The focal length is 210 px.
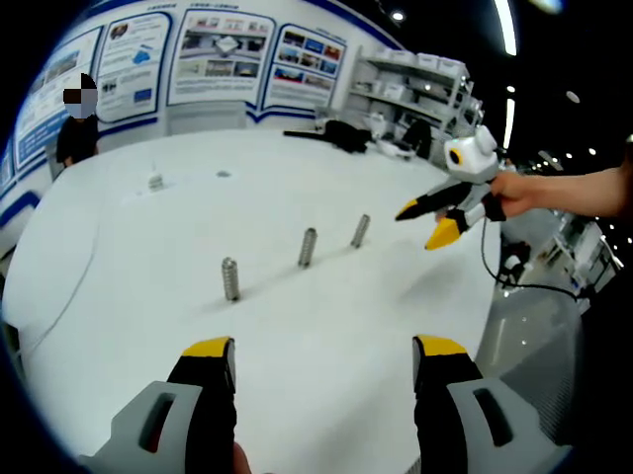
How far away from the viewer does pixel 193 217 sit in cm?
29.9

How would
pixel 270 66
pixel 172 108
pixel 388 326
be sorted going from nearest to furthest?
pixel 388 326
pixel 172 108
pixel 270 66

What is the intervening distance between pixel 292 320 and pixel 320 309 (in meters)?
0.036

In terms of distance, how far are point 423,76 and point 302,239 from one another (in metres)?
2.852

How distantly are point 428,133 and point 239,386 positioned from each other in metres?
2.438

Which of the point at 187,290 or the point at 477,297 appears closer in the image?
the point at 187,290

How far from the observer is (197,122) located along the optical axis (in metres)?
0.738

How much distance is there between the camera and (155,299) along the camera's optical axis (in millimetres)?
176

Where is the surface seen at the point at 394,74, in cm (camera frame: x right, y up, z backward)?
(114.4, 259.5, -232.7)

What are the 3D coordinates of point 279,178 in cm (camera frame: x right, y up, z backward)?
(-9.8, 15.4, -48.3)

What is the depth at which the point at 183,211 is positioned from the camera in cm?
30.5

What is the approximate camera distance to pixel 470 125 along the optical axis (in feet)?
7.364

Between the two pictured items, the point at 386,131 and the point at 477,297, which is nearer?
the point at 477,297

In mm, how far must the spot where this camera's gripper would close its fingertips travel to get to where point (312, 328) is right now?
99

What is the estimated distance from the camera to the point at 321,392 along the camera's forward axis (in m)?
0.155

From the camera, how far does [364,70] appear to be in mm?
2194

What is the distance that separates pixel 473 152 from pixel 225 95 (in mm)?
2156

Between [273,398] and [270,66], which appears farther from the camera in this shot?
[270,66]

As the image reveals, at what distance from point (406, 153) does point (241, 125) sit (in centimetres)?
92.3

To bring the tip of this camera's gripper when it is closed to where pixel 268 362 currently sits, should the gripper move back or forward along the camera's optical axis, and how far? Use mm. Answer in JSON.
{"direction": "forward", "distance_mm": 52}

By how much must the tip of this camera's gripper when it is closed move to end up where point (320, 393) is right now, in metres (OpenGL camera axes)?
(-0.003, -0.078, -0.038)

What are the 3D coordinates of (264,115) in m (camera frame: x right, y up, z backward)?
(-0.606, 1.386, -1.932)

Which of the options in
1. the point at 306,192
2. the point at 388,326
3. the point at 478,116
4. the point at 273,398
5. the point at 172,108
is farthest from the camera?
the point at 478,116

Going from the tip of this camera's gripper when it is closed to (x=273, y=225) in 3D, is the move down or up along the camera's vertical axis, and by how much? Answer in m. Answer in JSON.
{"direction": "up", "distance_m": 0.085}

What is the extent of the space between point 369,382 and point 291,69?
8.386ft

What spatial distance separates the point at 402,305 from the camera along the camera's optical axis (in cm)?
25.9

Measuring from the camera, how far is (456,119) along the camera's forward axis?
2278mm
